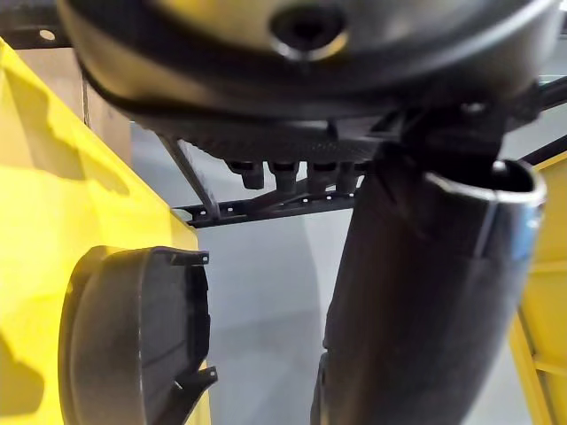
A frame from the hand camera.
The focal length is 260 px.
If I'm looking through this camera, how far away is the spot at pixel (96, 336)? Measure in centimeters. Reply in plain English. The z-distance from the camera to the spot at pixel (96, 336) is 15.4 cm.
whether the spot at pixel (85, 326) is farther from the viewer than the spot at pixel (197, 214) nope
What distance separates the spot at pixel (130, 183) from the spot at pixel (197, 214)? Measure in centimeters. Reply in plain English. In the real scene, the spot at pixel (130, 183) and the spot at pixel (197, 214) are separated by 32.8 cm, point to point.
